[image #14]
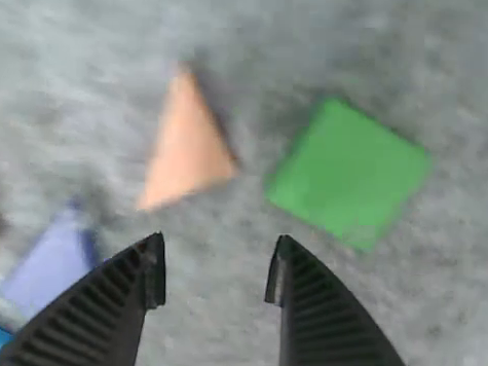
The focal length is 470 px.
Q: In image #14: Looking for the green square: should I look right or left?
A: right
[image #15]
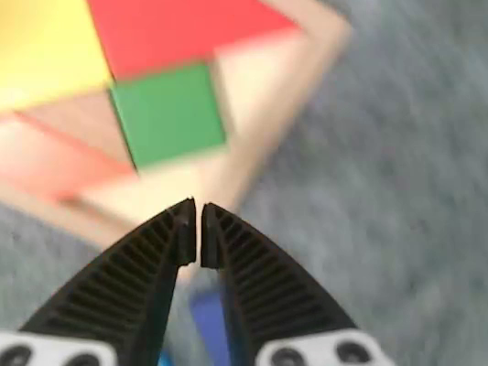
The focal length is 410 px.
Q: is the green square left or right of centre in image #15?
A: left
